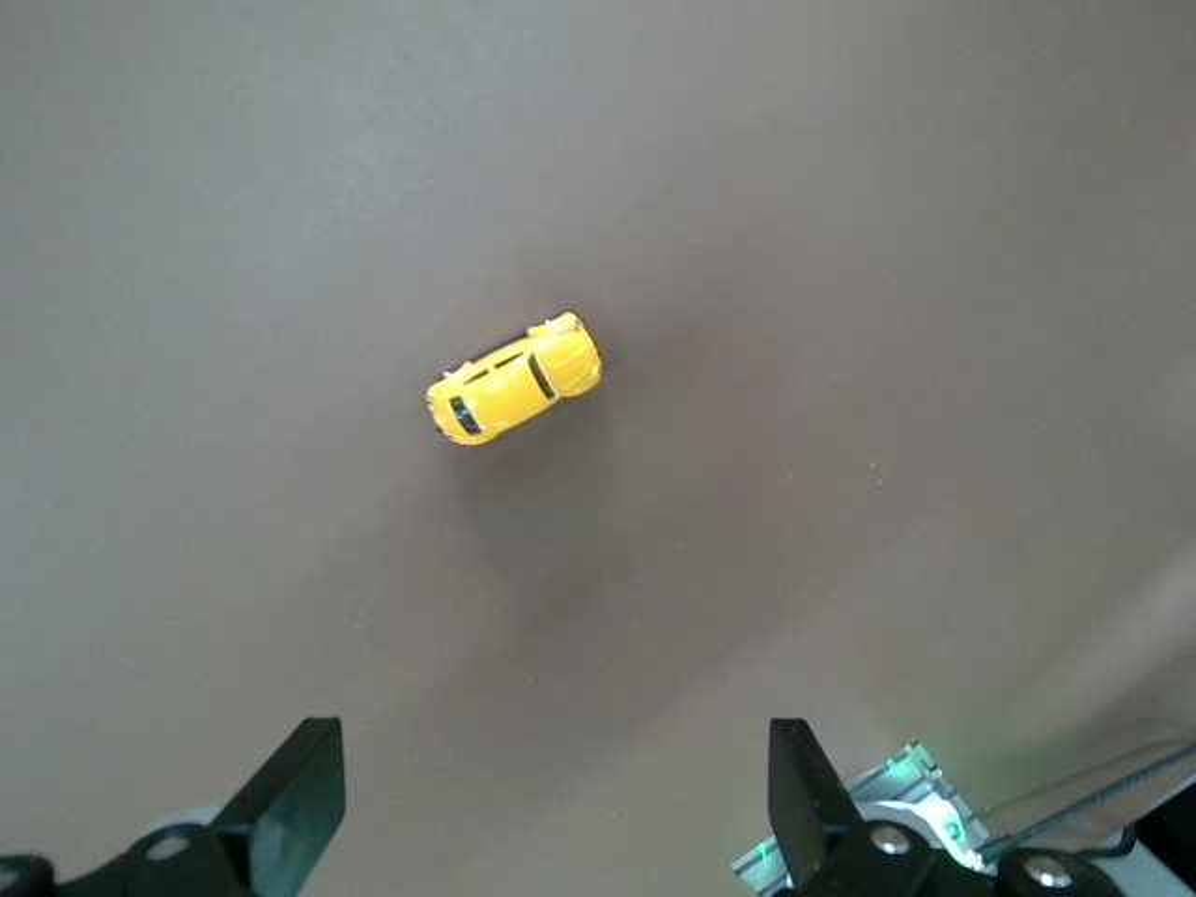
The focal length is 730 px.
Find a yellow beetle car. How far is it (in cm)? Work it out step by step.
Position in the image: (546, 365)
Edges: (435, 422), (593, 341)
Apparent span = √((593 − 435)² + (422 − 341)²) = 178 px
Actual span ≈ 10.6 cm
Depth = focal length × actual span / apparent span = 730 × 10.6 / 178 = 43.5 cm
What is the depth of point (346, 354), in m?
0.428
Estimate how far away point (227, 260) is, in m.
0.400
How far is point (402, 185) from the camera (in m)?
0.404
